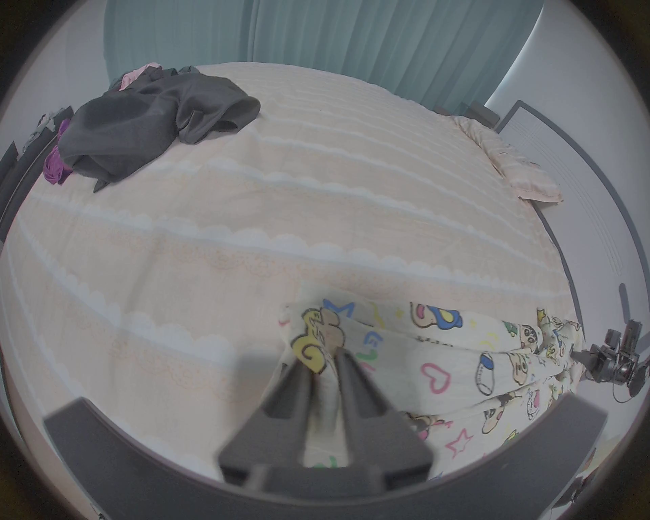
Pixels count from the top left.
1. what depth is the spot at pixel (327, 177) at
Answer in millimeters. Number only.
172
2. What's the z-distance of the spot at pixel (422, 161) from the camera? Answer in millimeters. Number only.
261
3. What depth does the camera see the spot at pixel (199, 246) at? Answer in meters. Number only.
0.110
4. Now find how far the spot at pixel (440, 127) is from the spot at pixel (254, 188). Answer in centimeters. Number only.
80.0
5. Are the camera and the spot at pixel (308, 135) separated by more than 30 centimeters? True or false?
false
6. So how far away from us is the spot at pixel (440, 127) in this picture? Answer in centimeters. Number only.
51.7
